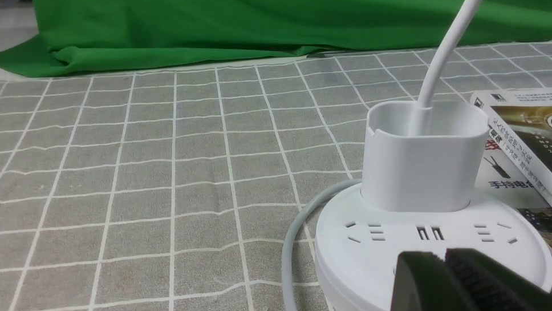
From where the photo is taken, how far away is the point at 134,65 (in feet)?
1.998

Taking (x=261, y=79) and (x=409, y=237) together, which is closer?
(x=409, y=237)

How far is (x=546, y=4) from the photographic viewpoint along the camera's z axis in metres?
0.651

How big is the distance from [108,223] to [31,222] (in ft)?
0.191

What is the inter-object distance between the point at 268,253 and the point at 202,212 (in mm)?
68

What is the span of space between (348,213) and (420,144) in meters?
0.063

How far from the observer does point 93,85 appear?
0.569 m

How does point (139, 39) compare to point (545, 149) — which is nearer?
point (545, 149)

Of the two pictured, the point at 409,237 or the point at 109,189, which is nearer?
the point at 409,237

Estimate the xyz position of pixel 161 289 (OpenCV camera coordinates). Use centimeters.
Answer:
(-7.2, 8.3, 31.7)

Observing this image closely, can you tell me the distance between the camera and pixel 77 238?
35.7 cm

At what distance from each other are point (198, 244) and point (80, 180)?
0.440ft

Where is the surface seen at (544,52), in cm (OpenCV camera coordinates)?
(31.0, -12.0, 62.0)

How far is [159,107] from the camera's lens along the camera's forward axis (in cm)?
52.6

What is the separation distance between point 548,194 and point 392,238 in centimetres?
12.7

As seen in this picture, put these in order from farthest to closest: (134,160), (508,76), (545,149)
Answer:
1. (508,76)
2. (134,160)
3. (545,149)

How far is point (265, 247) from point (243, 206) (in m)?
0.049

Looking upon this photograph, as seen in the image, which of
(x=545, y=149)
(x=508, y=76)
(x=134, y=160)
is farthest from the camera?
(x=508, y=76)

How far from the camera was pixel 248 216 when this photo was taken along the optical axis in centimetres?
37.5

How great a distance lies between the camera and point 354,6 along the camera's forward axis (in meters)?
0.607

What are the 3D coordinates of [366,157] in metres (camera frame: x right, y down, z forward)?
(0.057, 0.001, 0.333)

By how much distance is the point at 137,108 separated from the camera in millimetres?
524

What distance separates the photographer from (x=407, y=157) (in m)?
0.311
